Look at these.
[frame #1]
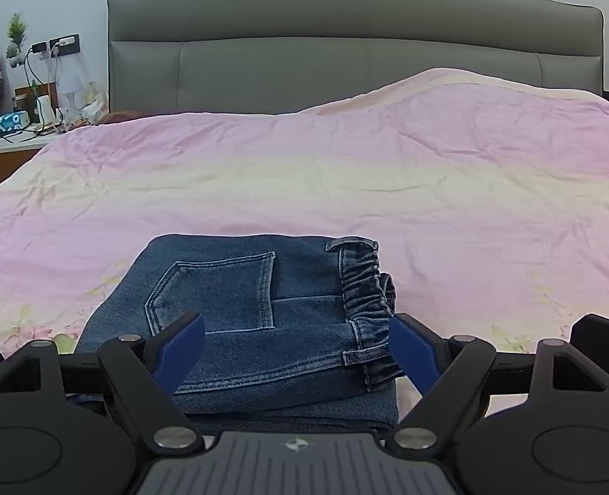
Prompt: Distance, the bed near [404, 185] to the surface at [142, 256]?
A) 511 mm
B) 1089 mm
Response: A

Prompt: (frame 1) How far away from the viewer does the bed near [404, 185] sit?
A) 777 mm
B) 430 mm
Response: A

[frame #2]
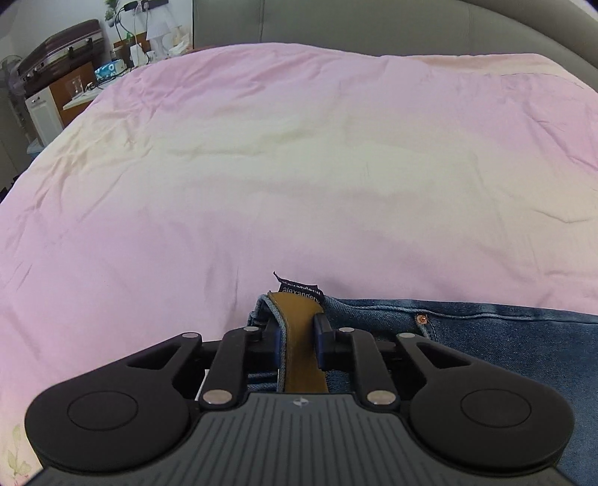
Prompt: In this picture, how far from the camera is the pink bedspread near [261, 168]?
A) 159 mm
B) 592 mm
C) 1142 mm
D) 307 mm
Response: D

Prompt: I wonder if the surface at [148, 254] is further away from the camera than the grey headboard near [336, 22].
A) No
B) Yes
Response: A

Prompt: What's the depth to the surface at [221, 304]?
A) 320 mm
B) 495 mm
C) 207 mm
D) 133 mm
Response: C

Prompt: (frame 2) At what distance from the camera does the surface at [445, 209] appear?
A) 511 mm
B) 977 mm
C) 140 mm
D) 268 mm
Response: D

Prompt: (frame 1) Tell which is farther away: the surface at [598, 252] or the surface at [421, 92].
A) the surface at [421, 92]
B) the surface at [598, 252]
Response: A

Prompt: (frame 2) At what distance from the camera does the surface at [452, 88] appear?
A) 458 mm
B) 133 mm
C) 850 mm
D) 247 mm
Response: A

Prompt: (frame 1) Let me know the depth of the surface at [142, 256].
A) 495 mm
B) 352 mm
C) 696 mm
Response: A

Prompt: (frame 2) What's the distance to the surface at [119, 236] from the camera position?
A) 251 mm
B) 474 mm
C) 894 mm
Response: A

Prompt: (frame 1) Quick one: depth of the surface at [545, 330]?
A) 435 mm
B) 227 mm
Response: A

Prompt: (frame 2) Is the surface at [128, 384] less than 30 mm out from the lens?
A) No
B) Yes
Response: A

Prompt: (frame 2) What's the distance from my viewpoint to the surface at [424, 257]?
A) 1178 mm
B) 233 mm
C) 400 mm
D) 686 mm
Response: B

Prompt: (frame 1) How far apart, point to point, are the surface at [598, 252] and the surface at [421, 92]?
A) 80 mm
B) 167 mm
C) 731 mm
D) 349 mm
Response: C

